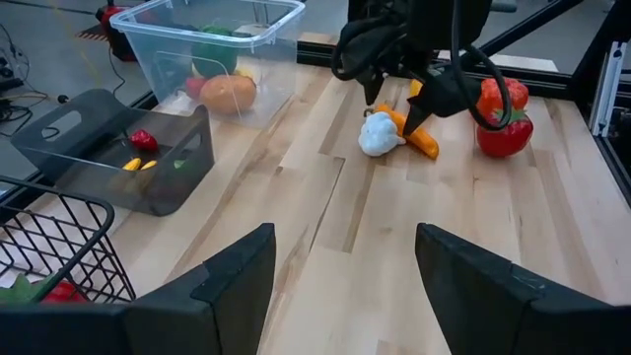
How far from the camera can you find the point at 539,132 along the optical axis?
50.9cm

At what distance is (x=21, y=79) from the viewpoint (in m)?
2.449

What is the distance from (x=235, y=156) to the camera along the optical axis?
18.41 inches

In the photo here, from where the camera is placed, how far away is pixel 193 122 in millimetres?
430

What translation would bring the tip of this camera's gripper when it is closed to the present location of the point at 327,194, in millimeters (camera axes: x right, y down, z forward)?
(2, -1, 302)

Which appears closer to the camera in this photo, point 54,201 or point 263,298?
point 263,298

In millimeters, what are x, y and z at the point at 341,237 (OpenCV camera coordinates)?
(26, 64, 364)

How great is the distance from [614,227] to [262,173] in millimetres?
436

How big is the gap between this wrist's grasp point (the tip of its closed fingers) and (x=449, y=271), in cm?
3.6

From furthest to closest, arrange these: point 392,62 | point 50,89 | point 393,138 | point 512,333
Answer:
point 50,89 > point 393,138 > point 392,62 > point 512,333

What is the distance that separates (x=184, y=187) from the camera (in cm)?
39.5

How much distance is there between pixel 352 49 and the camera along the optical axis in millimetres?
327

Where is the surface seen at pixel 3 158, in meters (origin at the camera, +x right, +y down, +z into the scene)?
(-1.750, -0.124, 1.759)

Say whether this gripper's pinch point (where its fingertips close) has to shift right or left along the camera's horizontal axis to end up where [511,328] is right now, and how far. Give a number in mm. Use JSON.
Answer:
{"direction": "right", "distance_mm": 27}

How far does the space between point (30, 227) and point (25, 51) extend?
3.541 metres

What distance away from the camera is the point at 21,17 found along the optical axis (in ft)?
11.155

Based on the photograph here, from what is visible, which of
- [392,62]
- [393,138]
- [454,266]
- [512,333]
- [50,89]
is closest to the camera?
[512,333]

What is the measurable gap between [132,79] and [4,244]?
2503mm

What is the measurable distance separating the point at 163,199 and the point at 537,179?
48.2cm

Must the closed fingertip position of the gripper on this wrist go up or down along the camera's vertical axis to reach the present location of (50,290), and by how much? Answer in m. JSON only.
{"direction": "down", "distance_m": 0.048}

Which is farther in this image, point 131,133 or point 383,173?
point 131,133

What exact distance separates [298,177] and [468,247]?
35.7 cm

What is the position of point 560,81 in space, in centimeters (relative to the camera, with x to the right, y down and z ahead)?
(46.2, -18.9, 60.3)

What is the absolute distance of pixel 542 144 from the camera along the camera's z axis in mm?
486

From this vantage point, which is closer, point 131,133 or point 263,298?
point 263,298

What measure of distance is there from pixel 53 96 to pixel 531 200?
2.937 m

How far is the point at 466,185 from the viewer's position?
16.64 inches
